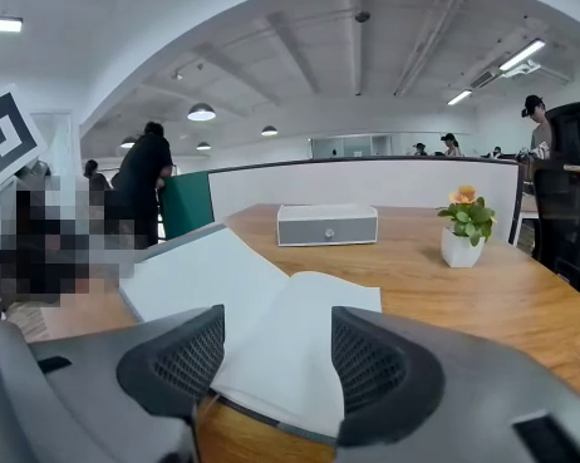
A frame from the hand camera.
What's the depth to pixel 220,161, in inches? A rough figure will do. Pixel 220,161 sits about 216 inches away.
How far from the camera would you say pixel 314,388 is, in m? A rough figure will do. Approximately 0.14 metres.
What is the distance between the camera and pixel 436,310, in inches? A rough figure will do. Depth: 9 inches.
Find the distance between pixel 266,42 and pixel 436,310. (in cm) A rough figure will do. approx 436 centimetres
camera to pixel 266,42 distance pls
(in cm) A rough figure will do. I'd estimate 254 centimetres.
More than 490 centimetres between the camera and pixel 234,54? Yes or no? no
